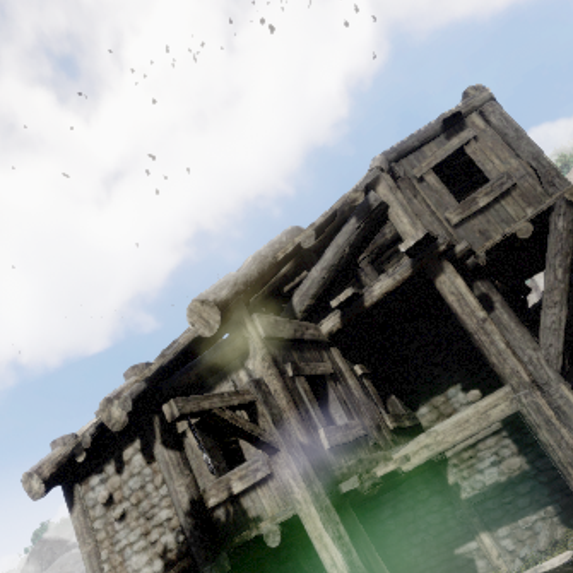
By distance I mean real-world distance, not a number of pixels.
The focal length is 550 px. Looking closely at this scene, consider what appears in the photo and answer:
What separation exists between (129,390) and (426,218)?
7.04m

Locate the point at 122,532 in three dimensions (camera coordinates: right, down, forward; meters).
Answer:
(-2.88, 4.30, 8.86)

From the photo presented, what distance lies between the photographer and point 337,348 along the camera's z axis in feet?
34.4

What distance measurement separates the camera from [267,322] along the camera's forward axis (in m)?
8.69

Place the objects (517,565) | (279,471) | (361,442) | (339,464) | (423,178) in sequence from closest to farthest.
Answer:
1. (279,471)
2. (339,464)
3. (361,442)
4. (517,565)
5. (423,178)

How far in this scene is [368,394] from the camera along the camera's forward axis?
33.0ft

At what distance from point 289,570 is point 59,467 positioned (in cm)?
457

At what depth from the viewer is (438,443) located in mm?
8737

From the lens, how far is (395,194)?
9.98 meters

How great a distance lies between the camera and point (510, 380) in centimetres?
839

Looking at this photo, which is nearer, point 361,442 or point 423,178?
point 361,442

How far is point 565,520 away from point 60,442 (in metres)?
9.55

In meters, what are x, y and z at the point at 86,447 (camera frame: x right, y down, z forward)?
(-3.34, 2.69, 8.70)

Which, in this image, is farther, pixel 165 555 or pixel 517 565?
pixel 517 565

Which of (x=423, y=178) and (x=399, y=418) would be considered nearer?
(x=399, y=418)

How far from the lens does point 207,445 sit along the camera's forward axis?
8444 millimetres

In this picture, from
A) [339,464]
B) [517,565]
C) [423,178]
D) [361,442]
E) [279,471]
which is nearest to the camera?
[279,471]

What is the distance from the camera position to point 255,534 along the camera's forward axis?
24.3 feet

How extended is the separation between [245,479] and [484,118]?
27.9ft

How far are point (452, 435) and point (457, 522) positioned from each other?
10.1 ft

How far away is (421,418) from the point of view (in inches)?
442

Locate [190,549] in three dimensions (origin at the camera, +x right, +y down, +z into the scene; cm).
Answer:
(-149, 408, 785)

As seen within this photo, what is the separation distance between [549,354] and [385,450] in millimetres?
3712
